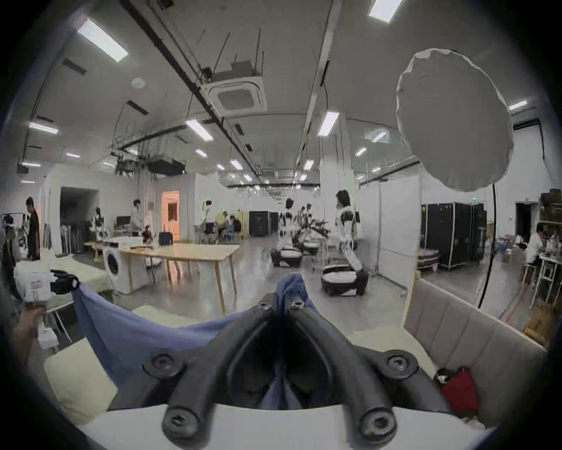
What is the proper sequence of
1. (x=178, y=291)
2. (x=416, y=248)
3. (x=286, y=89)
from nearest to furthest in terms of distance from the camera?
(x=416, y=248)
(x=178, y=291)
(x=286, y=89)

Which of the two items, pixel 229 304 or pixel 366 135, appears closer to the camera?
pixel 229 304

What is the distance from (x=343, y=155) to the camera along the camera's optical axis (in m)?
5.437

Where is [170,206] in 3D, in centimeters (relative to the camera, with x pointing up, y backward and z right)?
(84.5, -645.1, -502.2)

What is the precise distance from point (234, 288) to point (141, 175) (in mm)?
7363

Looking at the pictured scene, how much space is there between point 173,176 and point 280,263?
641.6cm

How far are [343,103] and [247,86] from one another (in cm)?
402.9

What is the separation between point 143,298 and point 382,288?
3.736 metres

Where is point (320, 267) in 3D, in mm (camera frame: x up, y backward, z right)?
(-937, -3519, 858)

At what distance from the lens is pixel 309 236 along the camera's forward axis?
16.415 ft

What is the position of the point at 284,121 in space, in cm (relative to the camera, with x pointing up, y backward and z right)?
(418.7, -589.7, 15.5)

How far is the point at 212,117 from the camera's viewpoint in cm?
327.1

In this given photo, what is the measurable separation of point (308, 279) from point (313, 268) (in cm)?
62.2

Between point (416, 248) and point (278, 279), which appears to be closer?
point (416, 248)

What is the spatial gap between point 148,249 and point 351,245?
2.923m

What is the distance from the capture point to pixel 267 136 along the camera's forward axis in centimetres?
710.8

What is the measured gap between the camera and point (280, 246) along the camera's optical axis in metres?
3.811

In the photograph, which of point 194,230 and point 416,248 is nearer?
point 416,248

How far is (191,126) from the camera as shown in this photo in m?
3.253

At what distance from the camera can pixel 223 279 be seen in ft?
9.796

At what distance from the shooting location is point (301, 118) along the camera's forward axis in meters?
5.640

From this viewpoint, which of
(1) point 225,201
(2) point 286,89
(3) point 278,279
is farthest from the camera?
(1) point 225,201

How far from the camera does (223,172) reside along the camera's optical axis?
25.880 ft
